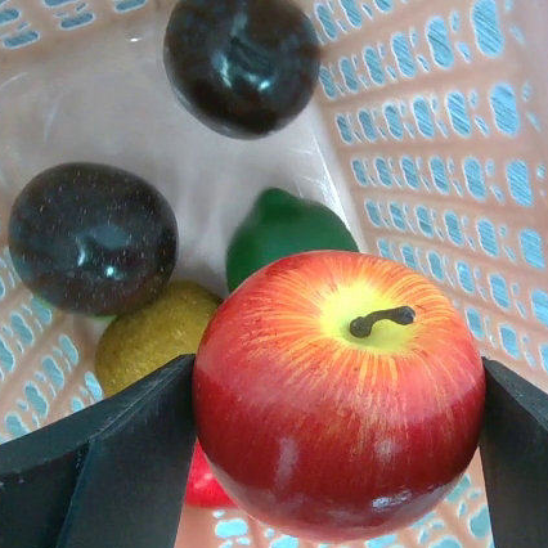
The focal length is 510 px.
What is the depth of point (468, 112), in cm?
16.1
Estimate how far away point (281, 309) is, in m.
0.118
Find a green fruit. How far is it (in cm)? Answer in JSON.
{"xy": [284, 224], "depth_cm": 22.5}
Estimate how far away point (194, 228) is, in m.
0.258
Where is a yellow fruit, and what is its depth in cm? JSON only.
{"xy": [153, 335], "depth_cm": 22.3}
